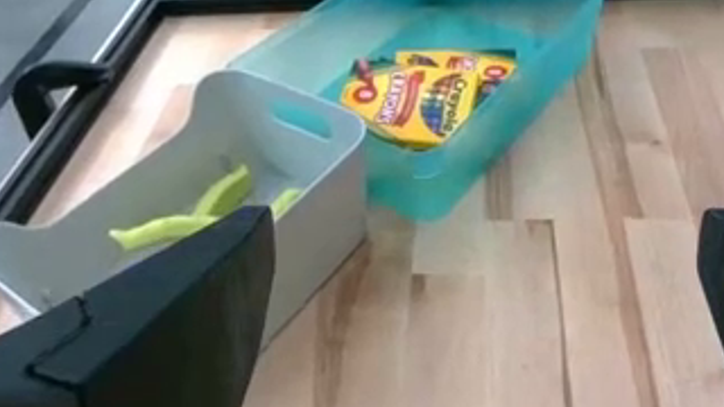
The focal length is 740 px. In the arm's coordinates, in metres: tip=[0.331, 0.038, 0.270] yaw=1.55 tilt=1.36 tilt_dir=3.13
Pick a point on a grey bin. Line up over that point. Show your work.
Grey bin: pixel (270, 127)
Where the gripper would land: below the image
Error right in the image: about -0.129 m
Error up in the image: about 0.333 m
Image right, in the arm's axes = (cos(yaw), sin(yaw)) = (cos(1.55), sin(1.55)) = (0.021, 1.000)
Image up, in the arm's axes = (-sin(yaw), cos(yaw)) = (-1.000, 0.021)
Move = error right * image right + error up * image up = -0.129 * (0.021, 1.000) + 0.333 * (-1.000, 0.021) = (-0.336, -0.122) m
Goal = tip + move = (0.331, 0.038) + (-0.336, -0.122) = (-0.005, -0.084) m
Length of the move = sqrt((-0.336)^2 + (-0.122)^2) = 0.357 m
Lined up before moving (within 0.02 m)? 0.357 >= 0.02, so no
